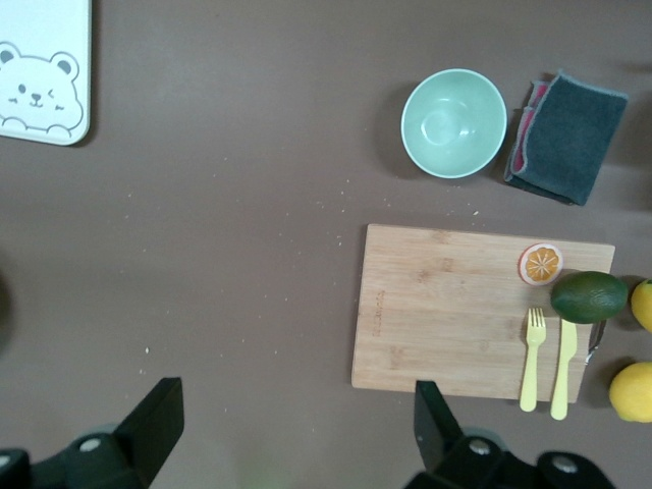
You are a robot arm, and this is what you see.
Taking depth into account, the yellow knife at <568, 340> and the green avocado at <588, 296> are 102 millimetres apart.
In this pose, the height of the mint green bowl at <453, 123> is 52 millimetres.
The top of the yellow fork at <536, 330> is 26 millimetres above the table.
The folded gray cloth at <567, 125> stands 41 millimetres high.
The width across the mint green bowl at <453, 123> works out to 116 millimetres.
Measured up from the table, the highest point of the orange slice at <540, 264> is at 19 millimetres.
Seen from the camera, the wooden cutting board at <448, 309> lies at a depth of 536 millimetres.
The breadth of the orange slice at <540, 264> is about 58 millimetres.
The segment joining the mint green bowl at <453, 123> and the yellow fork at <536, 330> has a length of 297 millimetres.
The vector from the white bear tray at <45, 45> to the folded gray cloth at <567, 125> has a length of 649 millimetres.
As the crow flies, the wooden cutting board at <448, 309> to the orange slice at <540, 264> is 132 millimetres.
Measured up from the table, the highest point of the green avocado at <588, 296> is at 77 millimetres.
